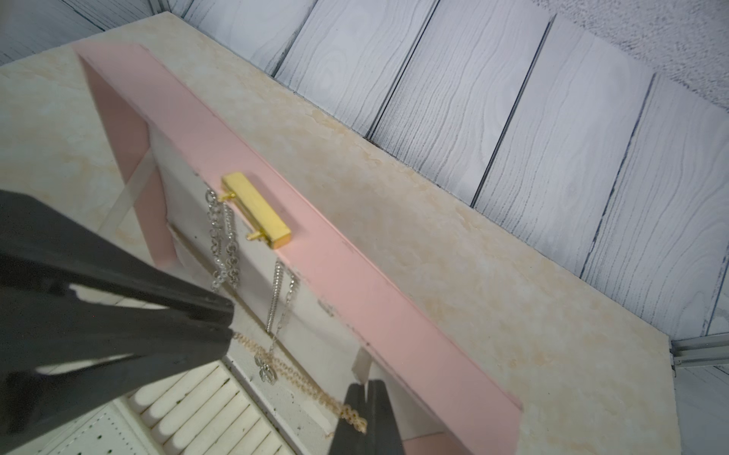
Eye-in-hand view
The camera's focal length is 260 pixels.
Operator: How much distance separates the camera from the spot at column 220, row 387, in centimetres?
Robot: 20.9 cm.
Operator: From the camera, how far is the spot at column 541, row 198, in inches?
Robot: 14.7 in.
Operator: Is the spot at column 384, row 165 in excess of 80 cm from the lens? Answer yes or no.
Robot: No.
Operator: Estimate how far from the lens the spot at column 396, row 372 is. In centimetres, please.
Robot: 8.5 cm.
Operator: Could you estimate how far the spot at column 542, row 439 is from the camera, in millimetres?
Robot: 307 mm.
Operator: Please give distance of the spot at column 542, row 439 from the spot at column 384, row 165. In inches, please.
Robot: 16.3 in.
